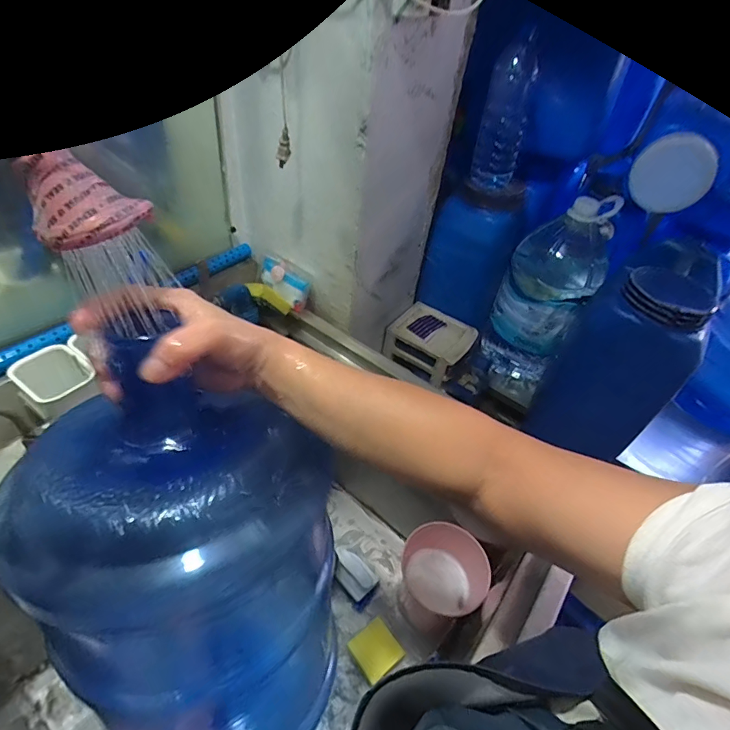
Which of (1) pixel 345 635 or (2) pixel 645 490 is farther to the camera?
(1) pixel 345 635

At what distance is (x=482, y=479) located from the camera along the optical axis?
318 millimetres

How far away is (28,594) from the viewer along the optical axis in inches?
10.47

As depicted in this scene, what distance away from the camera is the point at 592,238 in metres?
0.802

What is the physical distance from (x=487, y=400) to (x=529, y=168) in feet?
1.845

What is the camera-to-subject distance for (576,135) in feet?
2.890

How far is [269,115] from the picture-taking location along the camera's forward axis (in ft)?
2.051

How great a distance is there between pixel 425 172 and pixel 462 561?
69.6 cm

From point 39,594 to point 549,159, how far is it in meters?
1.131

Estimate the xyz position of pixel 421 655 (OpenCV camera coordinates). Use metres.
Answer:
(0.103, 0.528, 0.777)

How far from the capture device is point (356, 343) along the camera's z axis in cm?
73.8

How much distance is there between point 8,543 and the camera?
0.280 m

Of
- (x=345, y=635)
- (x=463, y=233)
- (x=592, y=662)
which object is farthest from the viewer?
(x=463, y=233)

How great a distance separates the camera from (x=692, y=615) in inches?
7.96

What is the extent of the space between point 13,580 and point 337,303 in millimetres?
578

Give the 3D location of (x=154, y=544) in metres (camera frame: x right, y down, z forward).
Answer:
(-0.137, 0.117, 0.278)

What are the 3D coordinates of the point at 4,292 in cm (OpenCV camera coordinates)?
(-50.4, -10.2, 59.9)

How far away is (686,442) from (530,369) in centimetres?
41.3

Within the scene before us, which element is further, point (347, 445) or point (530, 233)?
point (530, 233)

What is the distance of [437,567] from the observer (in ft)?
2.600

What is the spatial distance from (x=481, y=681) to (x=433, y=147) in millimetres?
704

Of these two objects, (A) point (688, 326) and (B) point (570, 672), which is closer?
(B) point (570, 672)

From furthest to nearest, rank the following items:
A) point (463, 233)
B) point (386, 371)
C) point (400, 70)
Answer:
1. point (463, 233)
2. point (386, 371)
3. point (400, 70)
